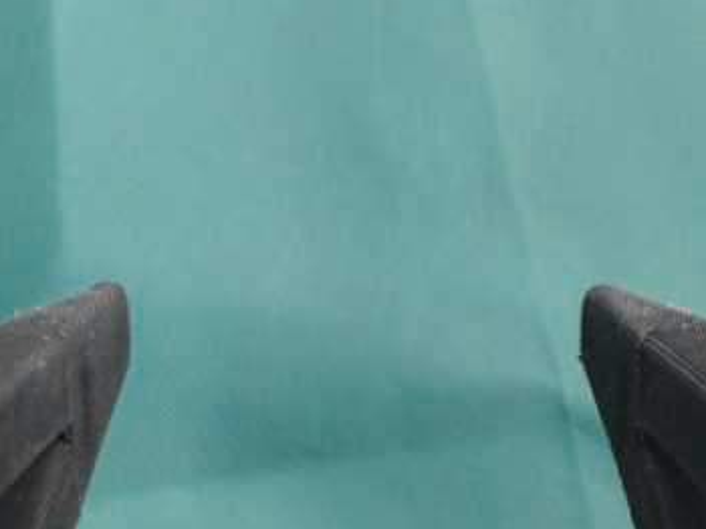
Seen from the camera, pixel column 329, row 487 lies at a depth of 287 millimetres.
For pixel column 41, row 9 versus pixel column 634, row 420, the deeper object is pixel column 41, row 9.
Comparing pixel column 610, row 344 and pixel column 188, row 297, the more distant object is pixel column 188, row 297.
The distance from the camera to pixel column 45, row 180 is 318 millimetres.
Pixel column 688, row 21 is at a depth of 341 millimetres.
